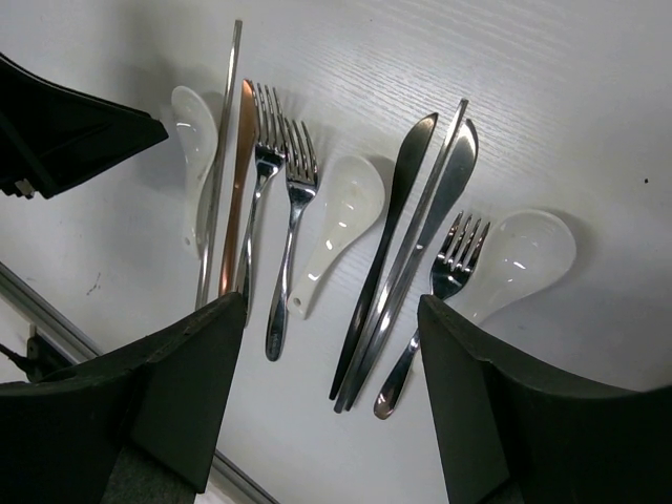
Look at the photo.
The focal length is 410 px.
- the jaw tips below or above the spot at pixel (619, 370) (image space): above
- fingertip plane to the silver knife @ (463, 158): 11 cm
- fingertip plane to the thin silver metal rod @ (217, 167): 17 cm
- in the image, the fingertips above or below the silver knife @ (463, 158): below
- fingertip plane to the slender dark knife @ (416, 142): 12 cm
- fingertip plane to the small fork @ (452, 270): 7 cm
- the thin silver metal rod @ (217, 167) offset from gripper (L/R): left by 9 cm
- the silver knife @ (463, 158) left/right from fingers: right by 7 cm
